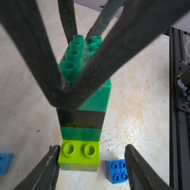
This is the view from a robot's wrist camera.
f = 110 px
Does the lime green brick near (77, 158) appear on the right-hand side relative to the gripper?
No

Depth reading at the lime green brick near (77, 158)?
About 8 cm

